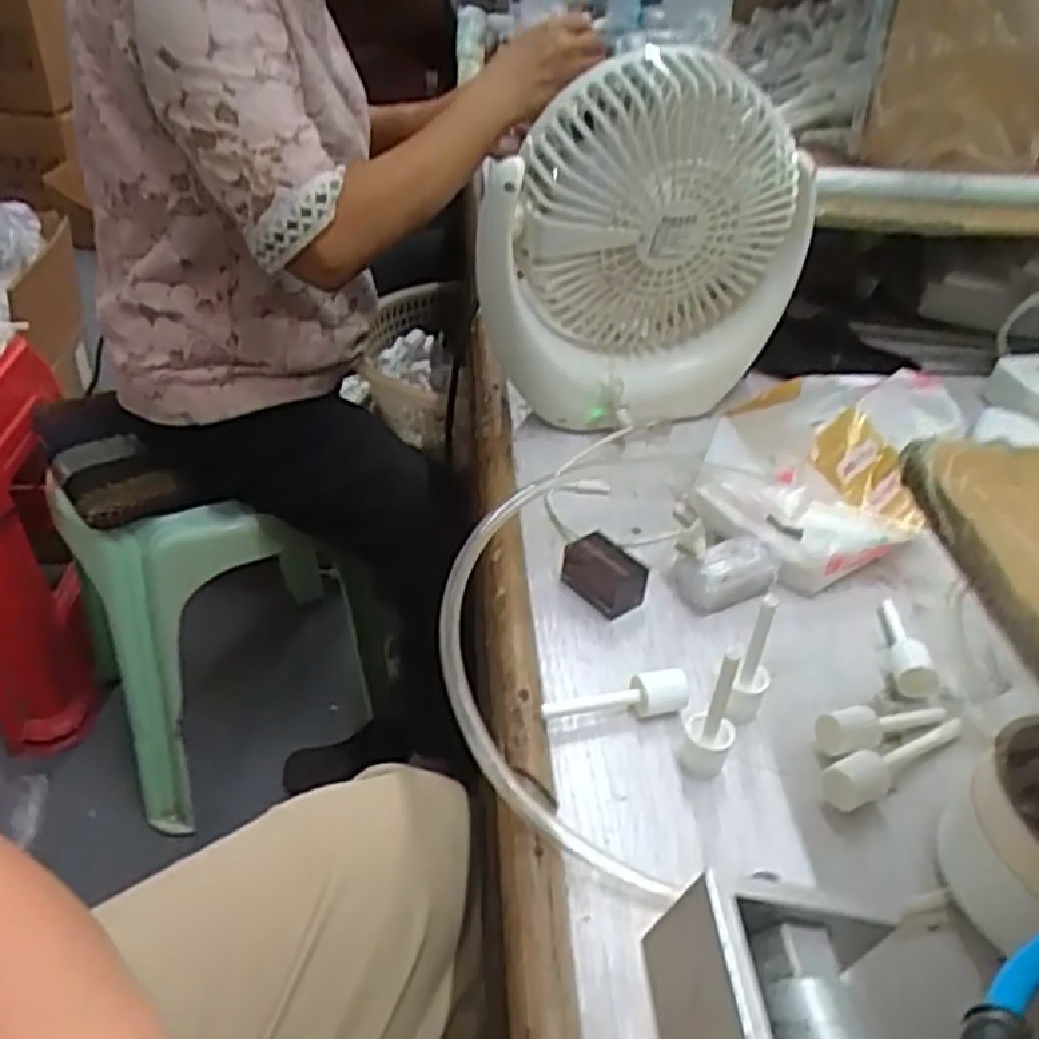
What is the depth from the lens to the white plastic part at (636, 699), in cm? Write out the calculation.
Edge pixels: (542, 717), (688, 686)
True size parallel to the image plane ≈ 6.4 cm
Size in the image = √((688 - 542)² + (717 - 686)²) = 149 px
Focal length ≈ 900 px
Distance = focal length × true size / size in the image = 900 × 6.4 / 149 = 38.7 cm
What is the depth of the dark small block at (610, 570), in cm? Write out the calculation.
Edge pixels: (566, 544), (640, 604)
True size parallel to the image plane ≈ 4.8 cm
Size in the image = √((640 - 566)² + (604 - 544)²) = 95 px
Distance = focal length × true size / size in the image = 900 × 4.8 / 95 = 45.5 cm
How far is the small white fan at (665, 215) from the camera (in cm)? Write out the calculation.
Edge pixels: (651, 43), (648, 420)
True size parallel to the image plane ≈ 22.7 cm
Size in the image = √((651 - 648)² + (420 - 43)²) = 377 px
Distance = focal length × true size / size in the image = 900 × 22.7 / 377 = 54.2 cm
